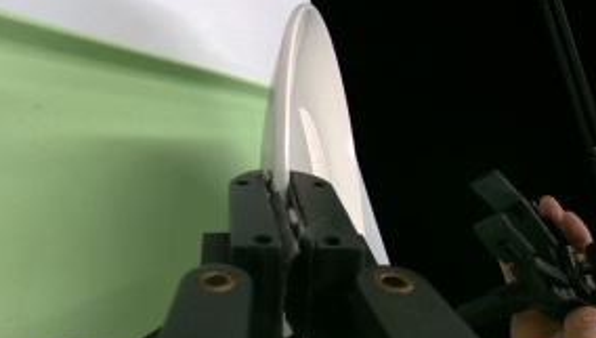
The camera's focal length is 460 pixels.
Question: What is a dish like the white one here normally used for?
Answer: It is normally used for serving or holding food.

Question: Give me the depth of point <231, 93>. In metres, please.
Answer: 0.322 meters

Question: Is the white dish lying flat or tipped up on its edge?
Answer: It is tipped up on its edge.

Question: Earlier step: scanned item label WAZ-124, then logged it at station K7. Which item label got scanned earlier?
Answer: WAZ-124

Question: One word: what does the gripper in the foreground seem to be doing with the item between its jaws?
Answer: Holding

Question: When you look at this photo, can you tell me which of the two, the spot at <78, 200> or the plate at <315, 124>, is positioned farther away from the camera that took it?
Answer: the plate

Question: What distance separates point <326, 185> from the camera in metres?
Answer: 0.125 meters

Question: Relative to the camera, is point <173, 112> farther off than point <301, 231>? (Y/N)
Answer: Y

